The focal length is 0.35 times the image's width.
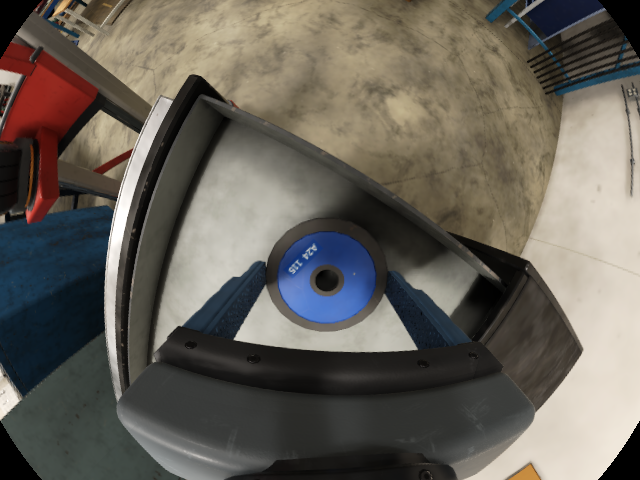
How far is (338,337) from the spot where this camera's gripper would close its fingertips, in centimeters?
8.8

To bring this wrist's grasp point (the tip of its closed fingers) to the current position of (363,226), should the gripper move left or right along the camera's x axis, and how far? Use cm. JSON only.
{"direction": "right", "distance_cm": 3.7}

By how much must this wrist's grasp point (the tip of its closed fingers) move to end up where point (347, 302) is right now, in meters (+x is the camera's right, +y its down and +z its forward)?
(0.020, 0.023, -0.002)

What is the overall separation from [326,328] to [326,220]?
0.352 feet

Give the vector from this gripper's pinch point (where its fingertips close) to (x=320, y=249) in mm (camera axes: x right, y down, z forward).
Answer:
(-6, -28, -13)

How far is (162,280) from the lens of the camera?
9.08 inches

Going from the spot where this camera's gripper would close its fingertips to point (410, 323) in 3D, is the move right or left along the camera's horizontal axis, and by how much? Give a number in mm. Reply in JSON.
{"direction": "right", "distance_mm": 56}

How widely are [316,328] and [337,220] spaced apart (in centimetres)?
10.9

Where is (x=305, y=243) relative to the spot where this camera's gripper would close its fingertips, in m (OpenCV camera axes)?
(-0.019, -0.033, -0.013)

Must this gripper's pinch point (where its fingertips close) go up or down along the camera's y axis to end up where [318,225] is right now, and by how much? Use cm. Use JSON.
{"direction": "up", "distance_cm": 4.9}

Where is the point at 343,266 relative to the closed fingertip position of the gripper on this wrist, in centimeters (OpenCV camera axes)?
(1.5, -1.3, -0.9)

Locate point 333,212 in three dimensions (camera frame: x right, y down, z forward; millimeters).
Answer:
(13, -27, 214)

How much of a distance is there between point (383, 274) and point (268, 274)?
0.348 ft

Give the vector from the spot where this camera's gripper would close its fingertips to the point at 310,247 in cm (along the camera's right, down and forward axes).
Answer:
(-1.5, -3.0, -1.3)

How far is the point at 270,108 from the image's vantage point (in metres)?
1.036

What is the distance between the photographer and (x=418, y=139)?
106.3cm

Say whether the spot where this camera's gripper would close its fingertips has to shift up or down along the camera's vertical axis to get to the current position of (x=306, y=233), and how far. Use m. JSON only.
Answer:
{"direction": "up", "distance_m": 0.042}

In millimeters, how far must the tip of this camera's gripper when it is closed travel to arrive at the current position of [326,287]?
28

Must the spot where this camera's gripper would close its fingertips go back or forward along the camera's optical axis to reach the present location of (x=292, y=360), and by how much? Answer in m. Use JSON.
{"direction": "back", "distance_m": 0.140}

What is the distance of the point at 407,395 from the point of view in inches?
1.96
